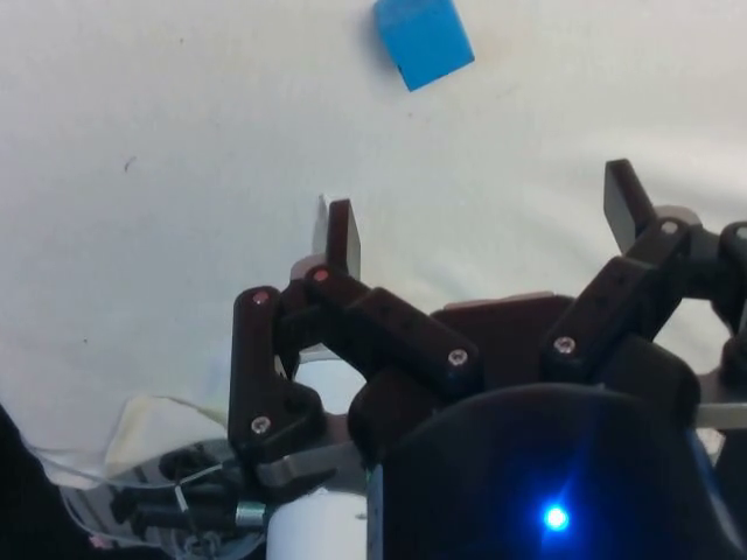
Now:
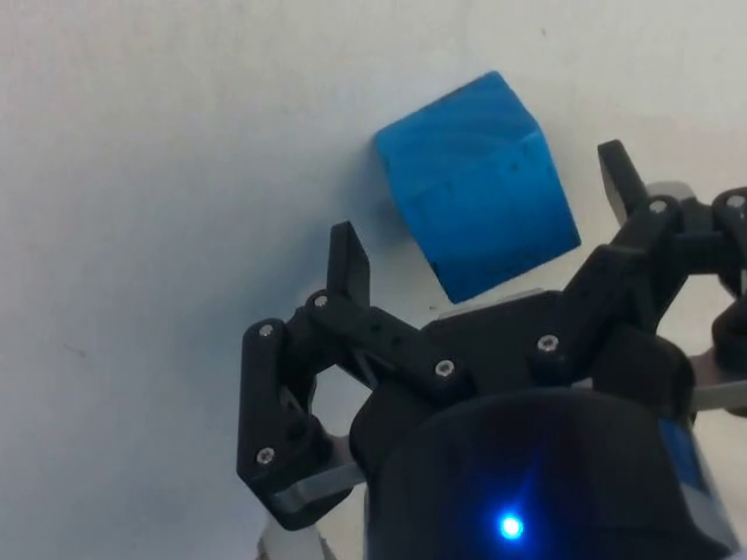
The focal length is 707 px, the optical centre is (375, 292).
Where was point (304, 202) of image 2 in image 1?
[329, 34]
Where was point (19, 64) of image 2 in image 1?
out of view
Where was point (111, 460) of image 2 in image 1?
[218, 194]
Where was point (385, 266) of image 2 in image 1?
[375, 79]
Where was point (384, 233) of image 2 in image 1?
[374, 58]
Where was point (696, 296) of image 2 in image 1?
[565, 117]
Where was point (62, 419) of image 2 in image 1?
[195, 161]
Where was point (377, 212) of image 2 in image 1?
[370, 44]
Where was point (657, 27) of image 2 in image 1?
out of view
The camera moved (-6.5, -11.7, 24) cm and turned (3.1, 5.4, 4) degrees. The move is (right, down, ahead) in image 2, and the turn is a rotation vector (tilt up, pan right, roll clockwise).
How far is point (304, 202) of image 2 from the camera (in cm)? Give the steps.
Same point in image 1: (329, 34)
Lens distortion: small
Corrected for the turn = (329, 34) rotated by (-3.1, -5.4, -4) degrees = (246, 80)
Shift in y = 80 − 202 = -122 px
Pixels from centre = 80 − 292 = -212 px
Depth = (focal length × move down − pixels from centre × move ahead) / shift = (707 × (-11.7) − (-212) × 24) / (-122) = (-8271.9 − (-5088)) / (-122) = -3183.9 / (-122) = 26.1 cm
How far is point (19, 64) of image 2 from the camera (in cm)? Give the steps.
Same point in image 1: out of view, so can't triangulate
Depth by eye ≈ 22.0 cm
